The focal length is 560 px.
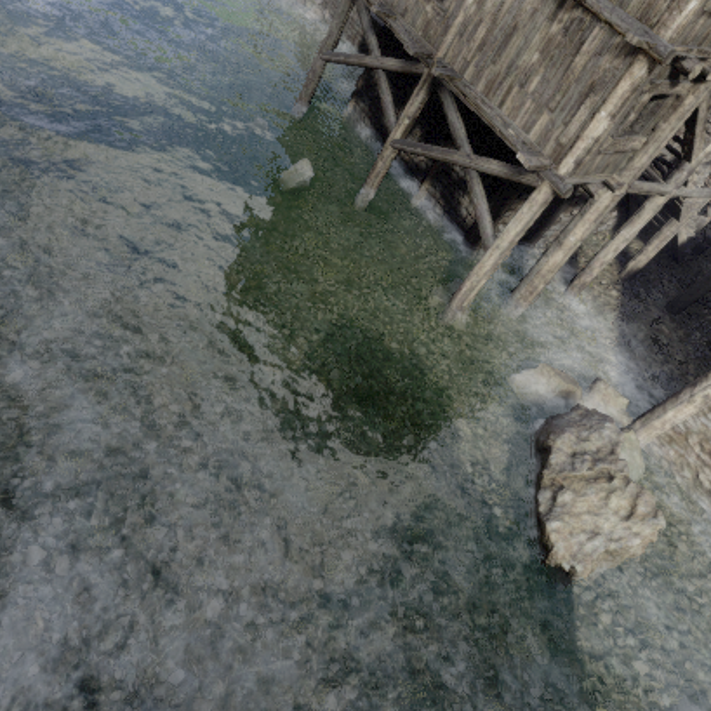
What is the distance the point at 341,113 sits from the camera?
64.9 ft

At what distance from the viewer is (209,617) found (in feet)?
26.7

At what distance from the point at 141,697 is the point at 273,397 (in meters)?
5.19

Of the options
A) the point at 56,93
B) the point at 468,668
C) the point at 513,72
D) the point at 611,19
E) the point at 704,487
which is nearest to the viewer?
the point at 468,668

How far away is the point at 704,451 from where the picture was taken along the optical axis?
1284 cm

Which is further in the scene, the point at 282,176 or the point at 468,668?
the point at 282,176

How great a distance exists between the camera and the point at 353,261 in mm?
14603

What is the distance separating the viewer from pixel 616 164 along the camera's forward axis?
1231 cm

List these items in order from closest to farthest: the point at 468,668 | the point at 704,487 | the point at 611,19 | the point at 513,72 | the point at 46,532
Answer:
the point at 46,532, the point at 468,668, the point at 611,19, the point at 513,72, the point at 704,487

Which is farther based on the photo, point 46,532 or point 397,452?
point 397,452

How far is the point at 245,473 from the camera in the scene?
9.70 meters

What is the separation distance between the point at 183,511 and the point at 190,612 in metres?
1.44

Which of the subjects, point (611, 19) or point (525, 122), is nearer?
point (611, 19)

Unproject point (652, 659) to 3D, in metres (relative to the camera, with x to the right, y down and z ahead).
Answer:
(5.08, 5.16, 10.57)

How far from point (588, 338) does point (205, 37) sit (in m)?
17.3

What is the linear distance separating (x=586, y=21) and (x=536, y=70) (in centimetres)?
127

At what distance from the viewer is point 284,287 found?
515 inches

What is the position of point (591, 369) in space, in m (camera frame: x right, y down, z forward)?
(6.09, 0.28, 14.97)

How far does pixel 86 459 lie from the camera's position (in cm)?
871

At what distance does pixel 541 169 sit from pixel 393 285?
4723 mm

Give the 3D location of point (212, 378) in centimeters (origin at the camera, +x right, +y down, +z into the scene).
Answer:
(-277, 40, 1068)

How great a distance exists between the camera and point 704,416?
41.5 feet

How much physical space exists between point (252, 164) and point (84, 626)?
12.5 meters
